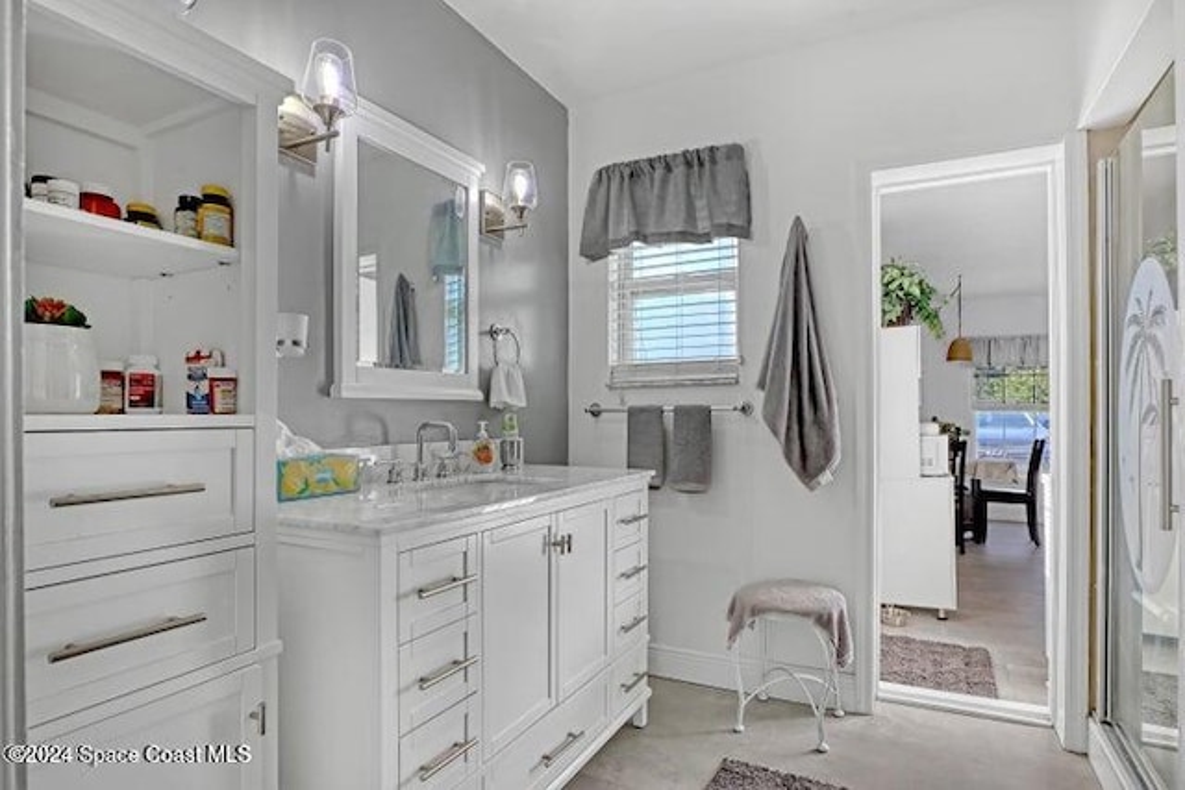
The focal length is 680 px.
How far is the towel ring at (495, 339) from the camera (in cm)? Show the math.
Endpoints: (497, 324), (497, 364)
Actual size ~ 16.6 cm
Size in the image = 364 - 324 = 40 px
Distance from the camera = focal length * actual size / size in the image = 680 * 16.6 / 40 = 282.2 cm
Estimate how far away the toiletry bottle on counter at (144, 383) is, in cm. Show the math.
Endpoints: (143, 354), (142, 411)
Actual size ~ 10.5 cm
Size in the image = sqrt((143 - 142)**2 + (411 - 354)**2) = 57 px
Distance from the camera = focal length * actual size / size in the image = 680 * 10.5 / 57 = 125.3 cm
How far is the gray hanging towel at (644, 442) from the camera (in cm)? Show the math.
Endpoints: (650, 405), (650, 486)
Actual size ~ 36.3 cm
Size in the image = 486 - 405 = 81 px
Distance from the camera = focal length * actual size / size in the image = 680 * 36.3 / 81 = 304.7 cm
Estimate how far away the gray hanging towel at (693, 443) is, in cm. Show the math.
Endpoints: (693, 404), (688, 493)
Actual size ~ 38.2 cm
Size in the image = sqrt((693 - 688)**2 + (493 - 404)**2) = 89 px
Distance from the camera = focal length * actual size / size in the image = 680 * 38.2 / 89 = 291.9 cm
